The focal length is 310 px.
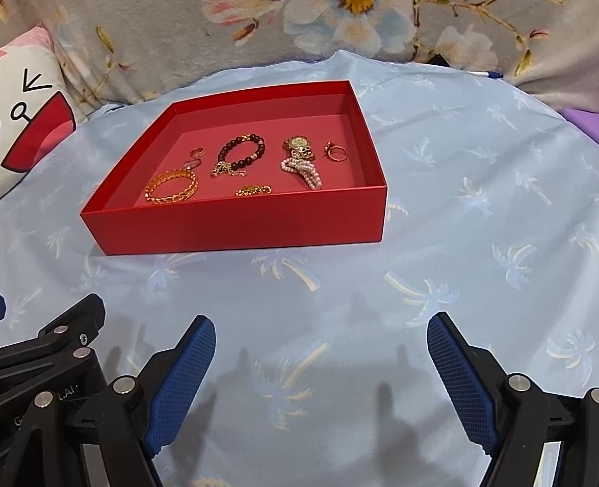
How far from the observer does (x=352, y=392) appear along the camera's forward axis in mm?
152

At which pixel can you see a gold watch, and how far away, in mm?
(298, 147), 311 mm

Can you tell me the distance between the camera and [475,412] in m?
0.069

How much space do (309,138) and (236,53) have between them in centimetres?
29.7

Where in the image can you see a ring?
(337,153)

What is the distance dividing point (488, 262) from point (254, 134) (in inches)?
11.38

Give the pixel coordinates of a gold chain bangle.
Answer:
(171, 186)

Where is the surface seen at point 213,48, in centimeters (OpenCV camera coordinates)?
(-16.3, -35.4, 48.5)

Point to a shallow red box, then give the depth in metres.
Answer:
(239, 226), 0.218 metres

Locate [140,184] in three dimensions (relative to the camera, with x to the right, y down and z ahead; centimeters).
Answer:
(-17.3, -6.3, 30.9)

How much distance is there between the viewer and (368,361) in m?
0.163

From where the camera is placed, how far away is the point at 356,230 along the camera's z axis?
0.721 ft

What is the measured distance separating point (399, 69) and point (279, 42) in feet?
0.709

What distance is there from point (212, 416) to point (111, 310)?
117 millimetres

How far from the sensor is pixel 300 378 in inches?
6.35

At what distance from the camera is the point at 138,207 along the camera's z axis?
0.208 metres

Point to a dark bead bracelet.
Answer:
(239, 152)

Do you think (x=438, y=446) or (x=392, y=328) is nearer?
(x=438, y=446)

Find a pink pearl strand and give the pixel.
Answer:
(304, 173)

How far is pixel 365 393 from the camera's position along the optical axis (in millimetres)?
150

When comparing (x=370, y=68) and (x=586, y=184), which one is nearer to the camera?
(x=586, y=184)

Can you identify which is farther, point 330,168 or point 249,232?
point 330,168

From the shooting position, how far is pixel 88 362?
85 mm
